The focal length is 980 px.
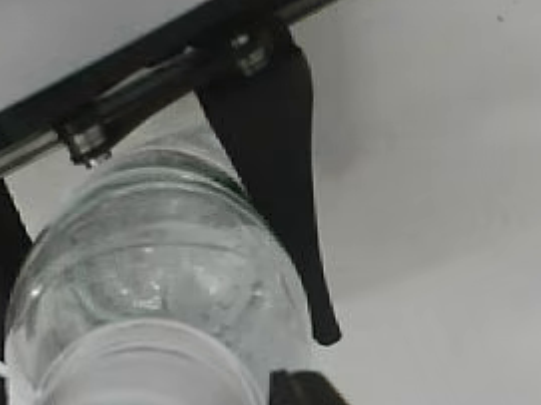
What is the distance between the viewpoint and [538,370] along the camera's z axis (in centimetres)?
29.8

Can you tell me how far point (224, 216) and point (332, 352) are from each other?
127 mm

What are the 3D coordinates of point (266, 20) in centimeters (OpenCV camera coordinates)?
(-0.1, -3.9, 21.3)

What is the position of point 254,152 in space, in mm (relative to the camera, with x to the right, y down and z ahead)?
(-3, -11, 211)

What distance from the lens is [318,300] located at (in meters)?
0.232

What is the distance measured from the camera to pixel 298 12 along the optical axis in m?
0.220

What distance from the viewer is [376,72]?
283 millimetres

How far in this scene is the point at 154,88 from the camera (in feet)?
0.674

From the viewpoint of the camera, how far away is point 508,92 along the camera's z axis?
286 mm

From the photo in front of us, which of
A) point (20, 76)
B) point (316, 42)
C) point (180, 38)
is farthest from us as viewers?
point (316, 42)

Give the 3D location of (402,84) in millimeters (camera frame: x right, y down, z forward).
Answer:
(36, -33, 284)

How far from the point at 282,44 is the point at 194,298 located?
7.4cm

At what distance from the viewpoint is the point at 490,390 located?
298 mm

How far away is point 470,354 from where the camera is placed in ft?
0.970

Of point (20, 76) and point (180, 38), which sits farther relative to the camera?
point (180, 38)

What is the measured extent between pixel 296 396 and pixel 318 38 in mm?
185

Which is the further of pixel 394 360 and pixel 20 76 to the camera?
pixel 394 360

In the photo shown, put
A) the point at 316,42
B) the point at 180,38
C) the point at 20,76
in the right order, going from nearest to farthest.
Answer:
1. the point at 20,76
2. the point at 180,38
3. the point at 316,42

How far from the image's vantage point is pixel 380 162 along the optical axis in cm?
28.7

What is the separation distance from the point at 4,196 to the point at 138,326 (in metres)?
0.126

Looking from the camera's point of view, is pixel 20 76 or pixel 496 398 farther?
pixel 496 398
